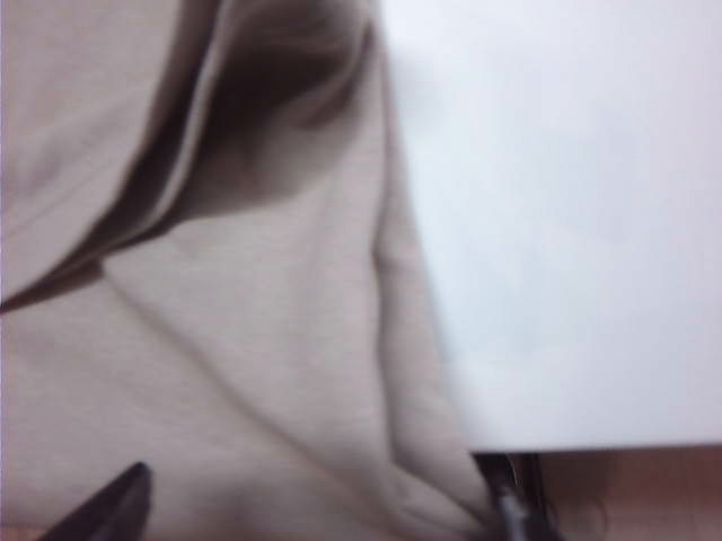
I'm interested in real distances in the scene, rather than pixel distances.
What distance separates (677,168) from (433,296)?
0.060 m

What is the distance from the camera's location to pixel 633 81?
11.1 cm

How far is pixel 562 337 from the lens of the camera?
0.398ft

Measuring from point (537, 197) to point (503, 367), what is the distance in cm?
4.2

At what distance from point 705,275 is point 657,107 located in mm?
38

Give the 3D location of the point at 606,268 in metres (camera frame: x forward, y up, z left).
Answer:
(0.118, 0.000, -0.055)

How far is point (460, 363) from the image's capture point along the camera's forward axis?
0.420ft

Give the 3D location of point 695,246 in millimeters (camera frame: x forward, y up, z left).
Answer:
(112, 5, -71)

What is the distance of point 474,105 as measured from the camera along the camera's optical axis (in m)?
0.123

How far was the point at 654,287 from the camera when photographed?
0.115m

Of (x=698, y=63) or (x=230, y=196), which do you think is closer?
(x=698, y=63)

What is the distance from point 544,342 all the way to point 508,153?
0.046 meters

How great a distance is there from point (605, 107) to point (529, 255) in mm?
36

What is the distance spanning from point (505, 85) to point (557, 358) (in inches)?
2.57

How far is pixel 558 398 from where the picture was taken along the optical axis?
0.401ft

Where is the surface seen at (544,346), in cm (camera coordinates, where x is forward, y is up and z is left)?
(12.3, -1.9, -4.2)

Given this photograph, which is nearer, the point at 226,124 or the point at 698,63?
the point at 698,63

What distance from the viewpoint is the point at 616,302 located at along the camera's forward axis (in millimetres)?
118

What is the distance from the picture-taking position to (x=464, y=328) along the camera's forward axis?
12.7 centimetres

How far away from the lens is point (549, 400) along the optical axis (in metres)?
0.123
